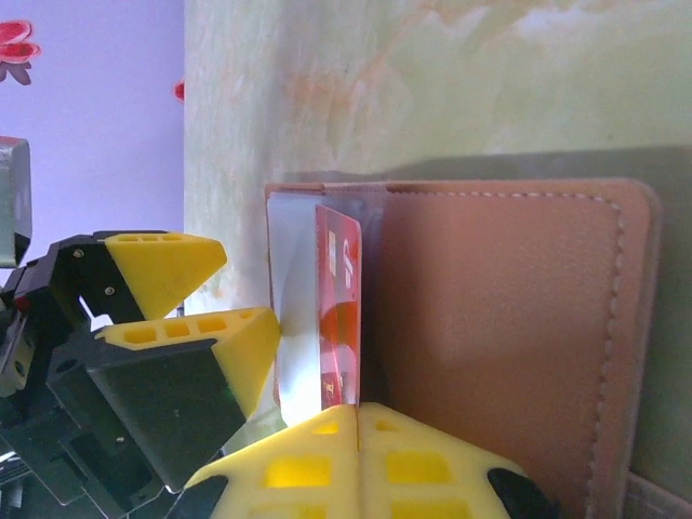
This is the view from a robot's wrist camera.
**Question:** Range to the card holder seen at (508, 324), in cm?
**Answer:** approx. 7.6 cm

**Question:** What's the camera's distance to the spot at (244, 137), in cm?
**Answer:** approx. 25.6 cm

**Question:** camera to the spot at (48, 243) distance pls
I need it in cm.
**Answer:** approx. 55.9 cm

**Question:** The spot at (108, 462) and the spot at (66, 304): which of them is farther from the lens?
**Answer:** the spot at (66, 304)

